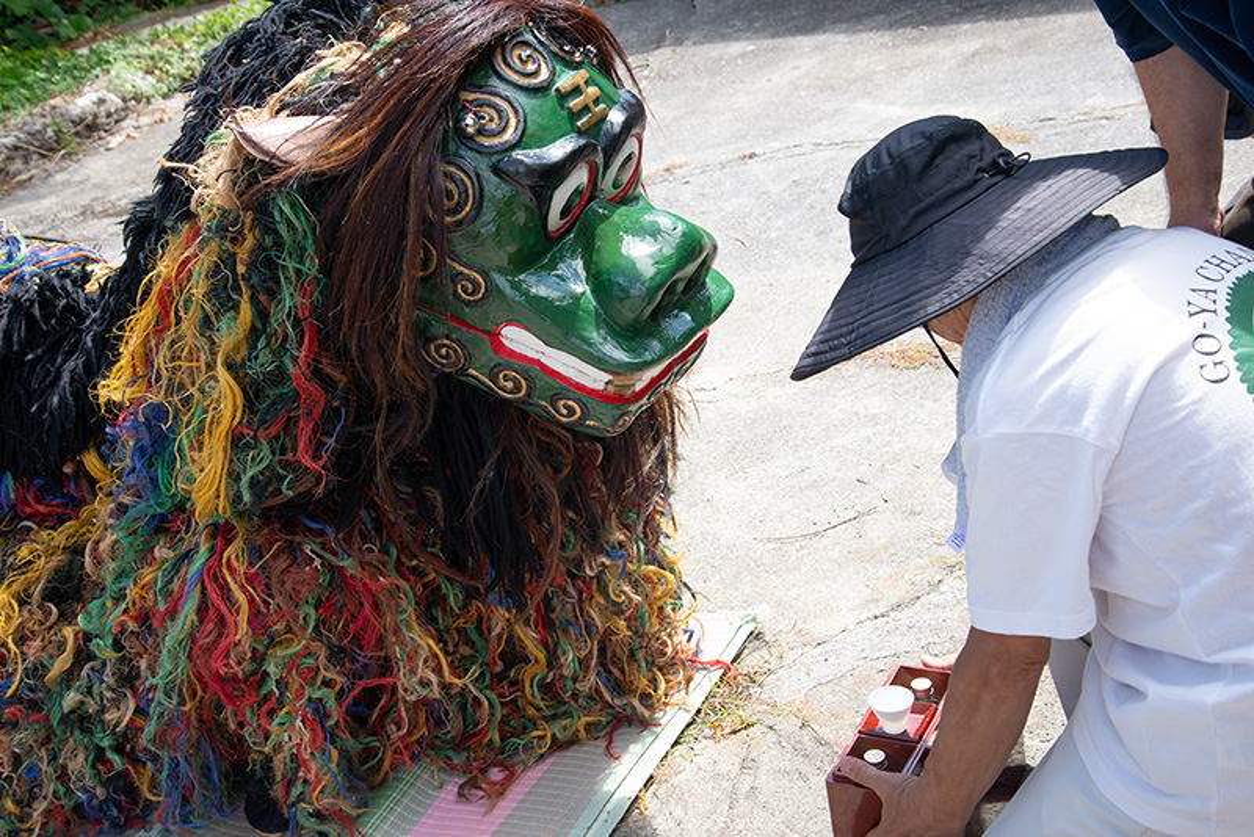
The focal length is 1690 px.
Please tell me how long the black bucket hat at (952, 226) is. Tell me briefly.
close to 1.4ft
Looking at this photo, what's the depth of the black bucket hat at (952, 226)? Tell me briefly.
That's 5.4ft.
